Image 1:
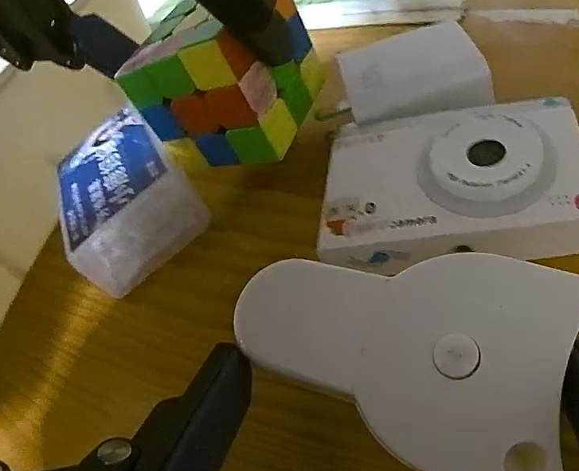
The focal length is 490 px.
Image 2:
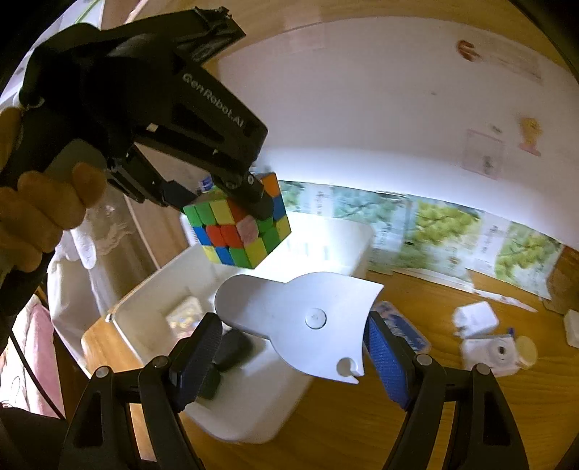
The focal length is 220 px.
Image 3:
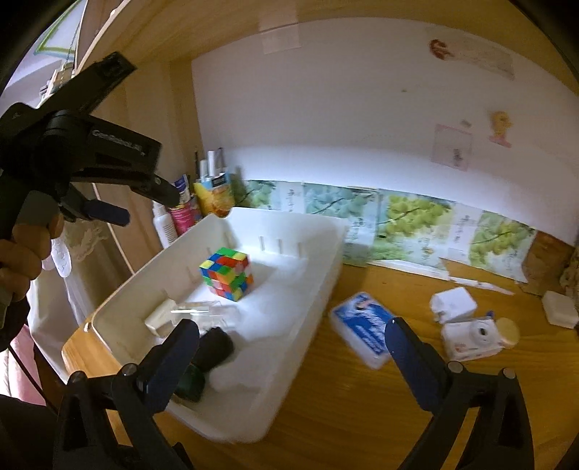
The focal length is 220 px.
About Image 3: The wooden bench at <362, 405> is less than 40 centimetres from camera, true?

Yes.

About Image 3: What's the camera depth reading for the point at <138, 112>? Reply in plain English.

Along the camera's viewing axis, the point at <138, 112> is 29.6 centimetres out.

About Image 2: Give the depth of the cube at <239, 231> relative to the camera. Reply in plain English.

In camera coordinates, the cube at <239, 231> has a depth of 13.8 centimetres.

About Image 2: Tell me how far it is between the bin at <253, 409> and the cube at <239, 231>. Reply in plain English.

Measured point to point, the bin at <253, 409> and the cube at <239, 231> are 19.0 centimetres apart.

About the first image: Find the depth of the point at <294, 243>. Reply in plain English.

Judging by eye, the point at <294, 243> is 18.4 centimetres from the camera.

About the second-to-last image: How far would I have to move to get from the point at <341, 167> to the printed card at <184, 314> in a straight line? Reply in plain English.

The vector from the point at <341, 167> to the printed card at <184, 314> has a length of 37.1 centimetres.

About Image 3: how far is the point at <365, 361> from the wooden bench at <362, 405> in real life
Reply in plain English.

Between the wooden bench at <362, 405> and the point at <365, 361>, the distance is 5.0 centimetres.

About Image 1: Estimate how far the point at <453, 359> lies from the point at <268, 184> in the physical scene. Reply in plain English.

As the crow flies, the point at <268, 184> to the point at <453, 359> is 13.0 centimetres.

